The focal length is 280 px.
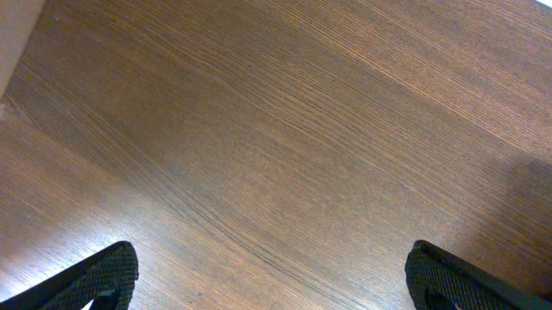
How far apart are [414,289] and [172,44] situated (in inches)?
14.55

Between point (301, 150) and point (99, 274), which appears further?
point (301, 150)

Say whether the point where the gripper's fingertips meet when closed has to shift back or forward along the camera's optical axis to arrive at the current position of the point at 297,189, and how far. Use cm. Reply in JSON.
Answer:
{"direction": "forward", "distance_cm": 24.9}

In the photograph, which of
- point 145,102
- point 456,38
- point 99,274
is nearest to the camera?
point 99,274

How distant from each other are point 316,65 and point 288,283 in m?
0.272

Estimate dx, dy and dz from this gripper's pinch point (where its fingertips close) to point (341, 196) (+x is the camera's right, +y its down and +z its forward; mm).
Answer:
(78, 16, 244)

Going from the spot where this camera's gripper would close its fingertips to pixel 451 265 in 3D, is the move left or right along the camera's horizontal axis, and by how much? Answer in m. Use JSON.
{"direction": "right", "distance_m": 0.047}

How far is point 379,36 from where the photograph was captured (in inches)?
12.97

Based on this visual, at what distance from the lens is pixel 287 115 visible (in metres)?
0.343

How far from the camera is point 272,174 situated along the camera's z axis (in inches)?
13.65

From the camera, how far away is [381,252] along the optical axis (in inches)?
13.22

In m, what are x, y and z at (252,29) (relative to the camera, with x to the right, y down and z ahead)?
(-0.031, -0.156, 0.345)

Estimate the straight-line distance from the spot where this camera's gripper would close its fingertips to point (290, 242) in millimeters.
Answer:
263

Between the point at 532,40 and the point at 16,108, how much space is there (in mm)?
652

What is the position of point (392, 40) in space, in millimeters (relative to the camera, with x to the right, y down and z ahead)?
(135, -136, 328)

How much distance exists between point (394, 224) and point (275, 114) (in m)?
0.194

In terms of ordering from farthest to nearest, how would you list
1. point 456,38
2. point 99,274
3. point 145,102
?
point 145,102 → point 456,38 → point 99,274

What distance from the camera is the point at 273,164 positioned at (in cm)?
34.6

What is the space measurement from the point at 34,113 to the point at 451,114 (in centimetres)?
53.8

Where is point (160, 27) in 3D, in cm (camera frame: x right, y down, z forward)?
(-14.9, -16.6, 35.7)

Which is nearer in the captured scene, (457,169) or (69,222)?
(457,169)

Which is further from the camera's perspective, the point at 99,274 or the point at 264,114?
the point at 264,114

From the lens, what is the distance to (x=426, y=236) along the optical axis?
0.330 metres

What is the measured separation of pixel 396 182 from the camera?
332 mm

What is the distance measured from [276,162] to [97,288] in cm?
27.7

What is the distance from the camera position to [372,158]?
0.334 metres

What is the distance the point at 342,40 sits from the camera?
1.096 ft
